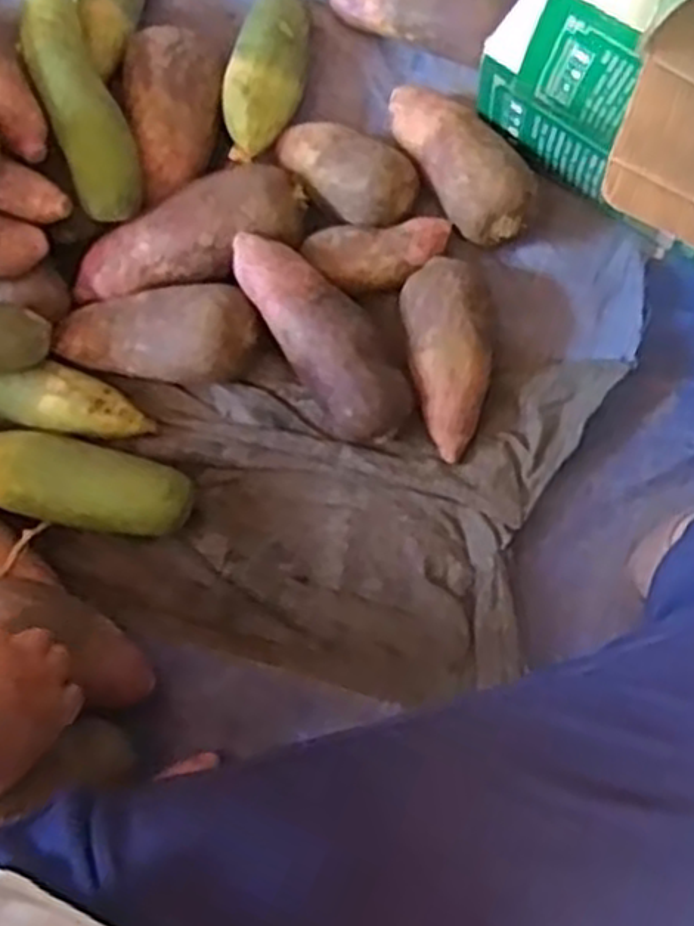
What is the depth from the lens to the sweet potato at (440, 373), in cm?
77.4
